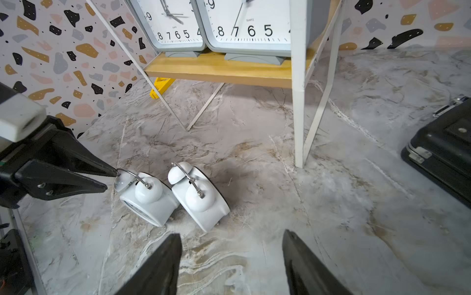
> Across and up/down, how far is the clock at (165, 19) from where the TCP is pointing?
Left: 10.8cm, then up: 14.0cm.
> How far away does the clock at (165, 19) sit from the point where this was shot?
26.2cm.
